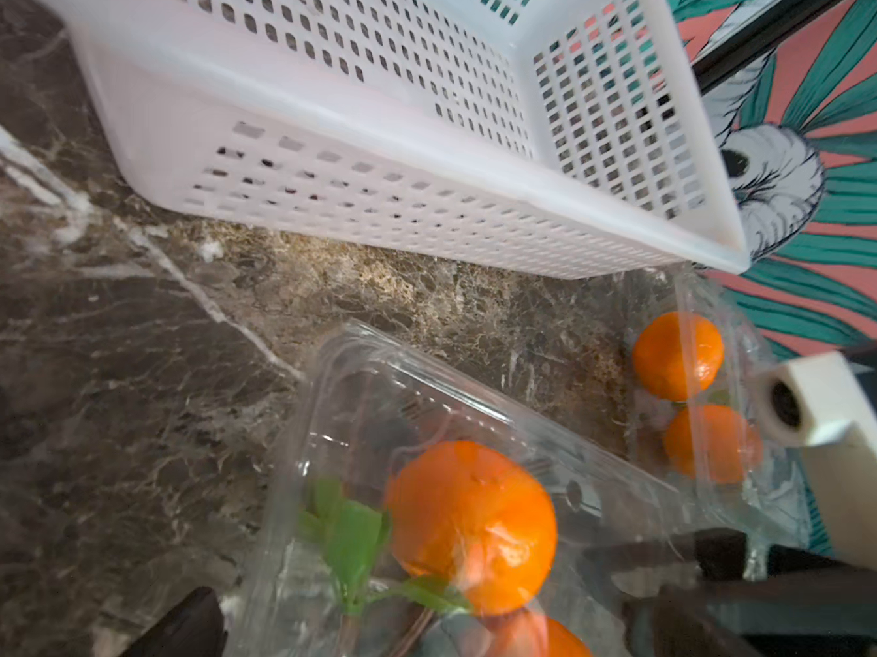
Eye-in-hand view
In this wrist-cam shot, is the orange at 663,365 right of the fingers? Answer in JSON.
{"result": true}
In this wrist-cam shot, is the container at 385,402 right of the fingers? Answer in JSON.
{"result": false}
In this wrist-cam shot, is the white perforated basket at 542,120 right of the fingers? Answer in JSON.
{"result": true}
In the direction the gripper is pointing, how far off is the white perforated basket at 542,120 (m)? Answer in JSON.
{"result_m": 0.323}
How far does the arm still need to advance before the fingertips are even with the container at 385,402 (m)? Answer in JSON.
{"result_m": 0.106}
How far is the white perforated basket at 542,120 displaced vertically from the end effector's aim, in the end effector frame (m)? Answer in JSON. Use signs: + is up.
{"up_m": 0.090}
how far do the fingers have to go forward to get to the orange at 663,365
Measure in m. Answer in JSON.
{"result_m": 0.222}
